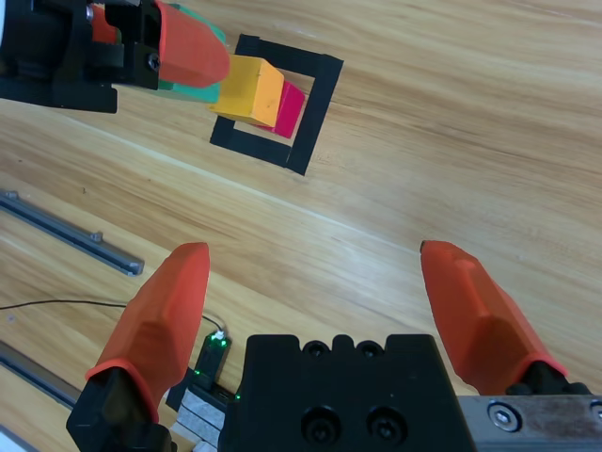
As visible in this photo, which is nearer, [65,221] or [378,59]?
[378,59]

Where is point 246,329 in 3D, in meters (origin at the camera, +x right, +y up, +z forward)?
(-0.053, -0.093, 0.362)

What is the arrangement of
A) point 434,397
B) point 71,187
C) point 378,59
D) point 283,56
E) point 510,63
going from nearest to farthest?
point 434,397
point 510,63
point 378,59
point 283,56
point 71,187

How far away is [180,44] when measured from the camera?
0.16 metres

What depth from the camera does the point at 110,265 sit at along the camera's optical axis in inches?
15.29

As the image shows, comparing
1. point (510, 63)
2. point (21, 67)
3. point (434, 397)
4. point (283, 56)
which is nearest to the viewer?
point (434, 397)

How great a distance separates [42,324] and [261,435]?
50.1 cm

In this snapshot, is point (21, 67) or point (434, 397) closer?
point (434, 397)

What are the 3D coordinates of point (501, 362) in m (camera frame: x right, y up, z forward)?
(0.053, -0.034, 0.097)

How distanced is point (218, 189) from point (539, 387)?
315 mm

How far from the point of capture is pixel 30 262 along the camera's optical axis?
0.45m

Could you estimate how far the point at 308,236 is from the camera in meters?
0.33

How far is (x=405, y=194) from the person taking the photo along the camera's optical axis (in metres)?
0.31

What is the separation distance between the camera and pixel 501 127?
0.28 m

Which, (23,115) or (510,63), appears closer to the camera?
(510,63)

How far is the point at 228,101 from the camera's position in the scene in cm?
25.9

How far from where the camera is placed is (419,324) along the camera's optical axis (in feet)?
1.02

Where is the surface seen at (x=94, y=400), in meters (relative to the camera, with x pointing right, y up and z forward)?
(-0.043, -0.034, 0.075)

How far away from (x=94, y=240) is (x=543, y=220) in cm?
42.7

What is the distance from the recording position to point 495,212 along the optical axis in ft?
0.94

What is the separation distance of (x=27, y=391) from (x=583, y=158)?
25.39 inches

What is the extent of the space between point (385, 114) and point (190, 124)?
187 mm

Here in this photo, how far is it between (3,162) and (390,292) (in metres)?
0.48
